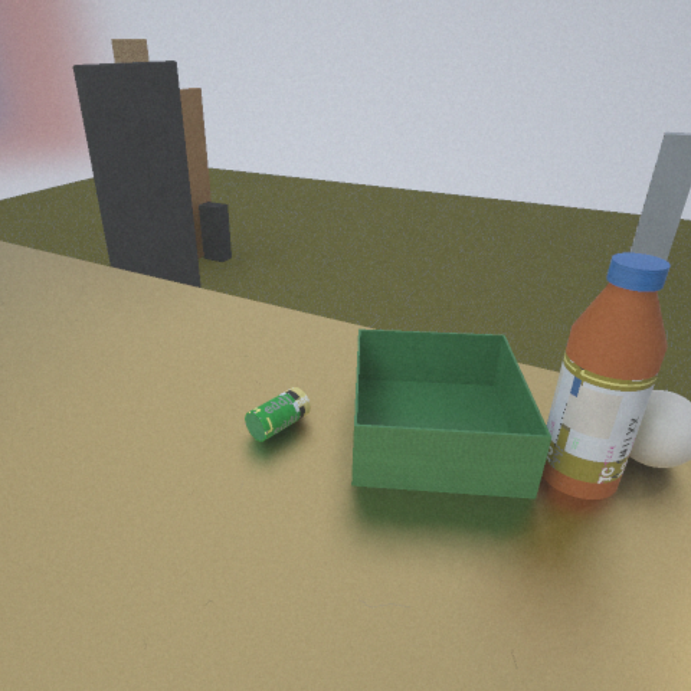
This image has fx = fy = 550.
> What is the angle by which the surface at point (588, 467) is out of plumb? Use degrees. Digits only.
0
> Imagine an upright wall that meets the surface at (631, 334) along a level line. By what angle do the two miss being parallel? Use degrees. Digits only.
23
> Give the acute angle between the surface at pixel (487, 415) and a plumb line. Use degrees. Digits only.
90
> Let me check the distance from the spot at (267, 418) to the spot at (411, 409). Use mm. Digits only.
128
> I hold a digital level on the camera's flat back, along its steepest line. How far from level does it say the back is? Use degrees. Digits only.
61
